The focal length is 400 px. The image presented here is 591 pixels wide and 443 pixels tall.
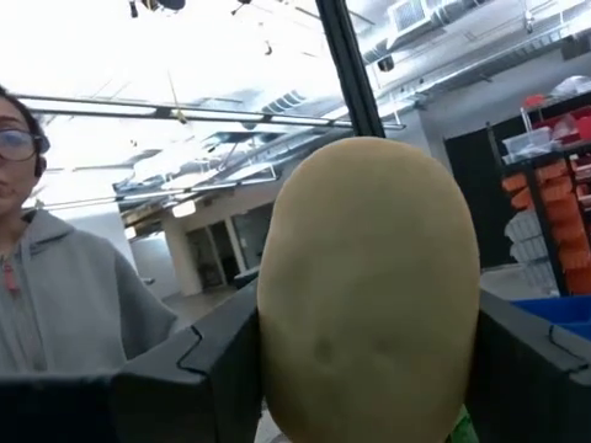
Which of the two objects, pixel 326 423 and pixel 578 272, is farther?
pixel 578 272

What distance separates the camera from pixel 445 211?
0.08m

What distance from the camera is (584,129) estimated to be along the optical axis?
1914mm

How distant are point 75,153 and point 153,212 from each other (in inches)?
40.90

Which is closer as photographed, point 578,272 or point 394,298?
point 394,298

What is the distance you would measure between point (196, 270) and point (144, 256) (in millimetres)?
615

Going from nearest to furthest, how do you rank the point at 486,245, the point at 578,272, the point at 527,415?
1. the point at 527,415
2. the point at 578,272
3. the point at 486,245

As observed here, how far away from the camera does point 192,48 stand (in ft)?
10.81

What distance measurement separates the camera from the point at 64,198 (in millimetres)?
4605

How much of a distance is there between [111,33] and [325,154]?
3.44 metres

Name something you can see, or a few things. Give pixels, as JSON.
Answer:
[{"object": "grey hoodie", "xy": [11, 308]}]

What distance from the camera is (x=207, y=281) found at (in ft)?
15.85

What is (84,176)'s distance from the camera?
469.6 cm

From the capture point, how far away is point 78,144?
14.404 ft

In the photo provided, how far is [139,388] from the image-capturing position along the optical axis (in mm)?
42

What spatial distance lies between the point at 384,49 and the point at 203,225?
2.84 m

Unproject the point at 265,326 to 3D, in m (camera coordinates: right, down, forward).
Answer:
(-0.006, 0.022, 0.083)

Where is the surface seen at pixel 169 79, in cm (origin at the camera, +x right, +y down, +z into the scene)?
(-113.3, -128.2, 363.3)
